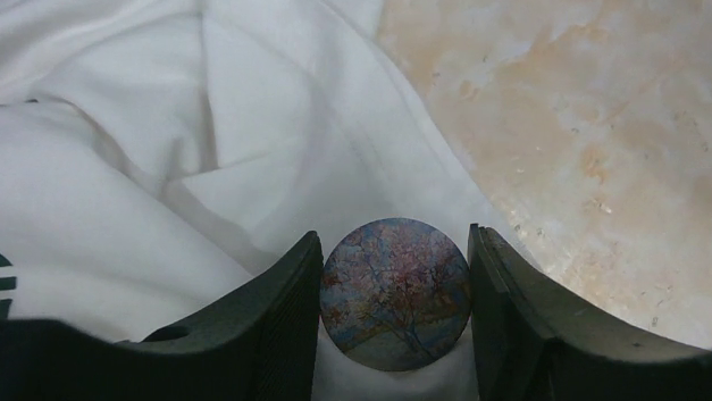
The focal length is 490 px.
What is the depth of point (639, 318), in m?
0.180
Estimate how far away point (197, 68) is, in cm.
17.5
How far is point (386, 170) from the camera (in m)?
0.174
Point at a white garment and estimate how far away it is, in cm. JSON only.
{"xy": [226, 131], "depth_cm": 17.0}
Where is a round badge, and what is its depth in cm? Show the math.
Pixel: (396, 302)
Opposite edges: (389, 219), (400, 370)
Size in the image = √((400 − 389)² + (370 − 219)²) = 151 px
True size ≈ 4.1 cm
Distance = focal length × true size / size in the image = 490 × 4.1 / 151 = 13.3 cm
